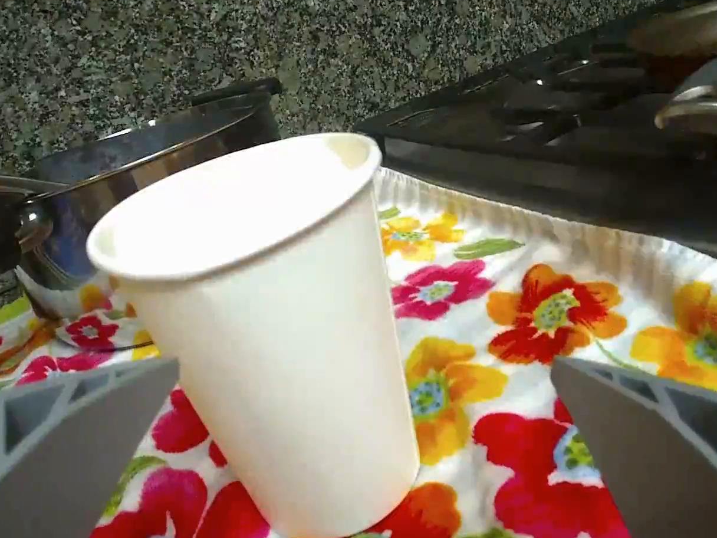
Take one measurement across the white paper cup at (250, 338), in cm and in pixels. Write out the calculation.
True size ≈ 12.0 cm
Edges: (227, 154), (275, 527)
Apparent size = sqrt((275 - 227)^2 + (527 - 154)^2) = 376 px
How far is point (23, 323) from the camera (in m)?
0.413
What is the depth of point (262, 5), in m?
0.586
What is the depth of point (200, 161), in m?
0.306
